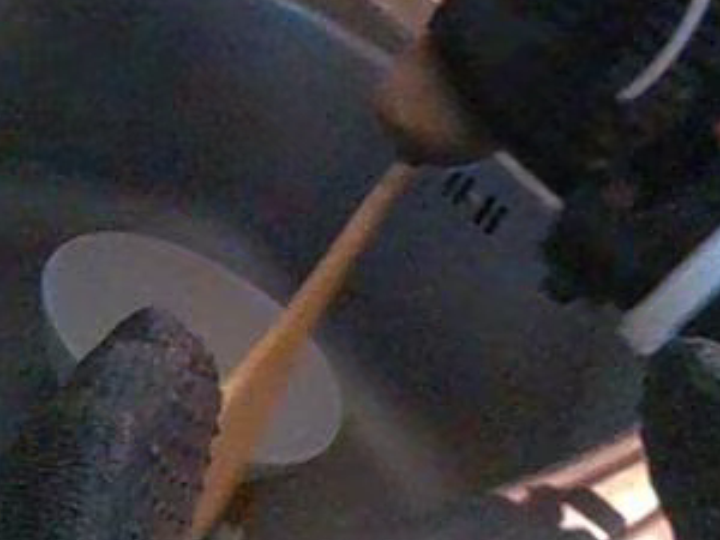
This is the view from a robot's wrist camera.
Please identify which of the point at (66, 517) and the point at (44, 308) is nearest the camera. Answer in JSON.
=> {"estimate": "point at (66, 517)"}
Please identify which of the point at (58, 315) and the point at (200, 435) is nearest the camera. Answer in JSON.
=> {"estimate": "point at (200, 435)"}
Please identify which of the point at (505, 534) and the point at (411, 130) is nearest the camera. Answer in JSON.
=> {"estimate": "point at (505, 534)"}
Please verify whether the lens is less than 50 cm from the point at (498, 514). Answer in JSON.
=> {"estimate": true}
